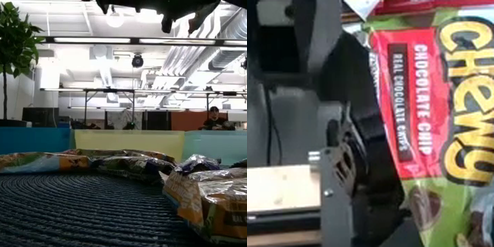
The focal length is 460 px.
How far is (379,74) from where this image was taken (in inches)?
3.75

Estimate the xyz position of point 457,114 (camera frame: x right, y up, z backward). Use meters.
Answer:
(0.017, 0.002, -0.090)

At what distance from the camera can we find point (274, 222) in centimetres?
51.9

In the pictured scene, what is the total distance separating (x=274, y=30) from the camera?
20.4 centimetres

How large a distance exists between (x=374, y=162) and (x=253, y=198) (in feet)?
0.727

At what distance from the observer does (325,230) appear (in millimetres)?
499

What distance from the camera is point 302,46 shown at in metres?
0.186

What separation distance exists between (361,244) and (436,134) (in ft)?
1.341

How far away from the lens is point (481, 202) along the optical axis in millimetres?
86

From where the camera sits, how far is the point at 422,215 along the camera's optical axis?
0.286 feet

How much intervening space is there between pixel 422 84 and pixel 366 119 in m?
0.331

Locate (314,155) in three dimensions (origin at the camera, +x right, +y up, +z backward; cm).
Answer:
(-7.4, -4.4, -63.3)

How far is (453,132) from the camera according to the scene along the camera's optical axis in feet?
0.294

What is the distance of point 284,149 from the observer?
219.3cm

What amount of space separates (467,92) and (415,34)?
1.6 cm

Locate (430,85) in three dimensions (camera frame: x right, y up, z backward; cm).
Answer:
(1.2, 0.7, -9.2)
